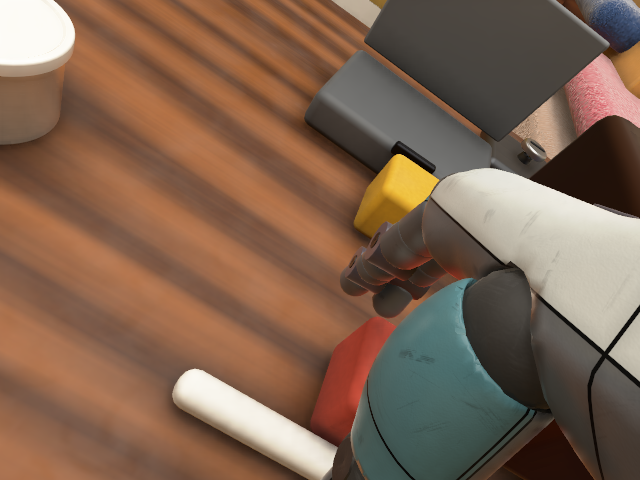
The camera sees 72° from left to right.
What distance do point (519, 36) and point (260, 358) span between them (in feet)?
1.425

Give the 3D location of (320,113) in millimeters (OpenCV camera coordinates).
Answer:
(1, -132, 457)

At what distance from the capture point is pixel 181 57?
1.447ft

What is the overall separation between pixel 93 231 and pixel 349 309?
0.641 ft

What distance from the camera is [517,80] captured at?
1.668 ft

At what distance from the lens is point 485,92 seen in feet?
1.752

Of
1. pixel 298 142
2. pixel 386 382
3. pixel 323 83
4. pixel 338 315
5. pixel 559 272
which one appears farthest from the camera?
pixel 323 83

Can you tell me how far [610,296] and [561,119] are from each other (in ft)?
4.667

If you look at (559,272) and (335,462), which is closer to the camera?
(559,272)

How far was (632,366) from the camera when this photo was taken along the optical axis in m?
0.065

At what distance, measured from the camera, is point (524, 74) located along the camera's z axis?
50.1 centimetres

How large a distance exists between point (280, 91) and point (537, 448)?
41.1 cm

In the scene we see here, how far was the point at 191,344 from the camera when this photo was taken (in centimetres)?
27.6

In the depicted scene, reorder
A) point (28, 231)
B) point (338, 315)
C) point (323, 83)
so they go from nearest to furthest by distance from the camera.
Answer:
point (28, 231) → point (338, 315) → point (323, 83)

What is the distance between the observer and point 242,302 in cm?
31.1

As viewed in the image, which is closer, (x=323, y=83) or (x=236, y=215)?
(x=236, y=215)

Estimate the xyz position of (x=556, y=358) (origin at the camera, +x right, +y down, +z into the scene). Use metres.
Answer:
(0.041, 0.020, 0.076)

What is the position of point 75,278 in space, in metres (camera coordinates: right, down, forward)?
(-0.148, 0.023, 0.266)

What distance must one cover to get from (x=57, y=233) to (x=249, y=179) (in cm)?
15.9

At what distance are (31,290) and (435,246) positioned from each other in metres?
0.232

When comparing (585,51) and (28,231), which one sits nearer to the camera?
(28,231)

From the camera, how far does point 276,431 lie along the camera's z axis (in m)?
0.248

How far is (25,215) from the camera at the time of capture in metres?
0.273
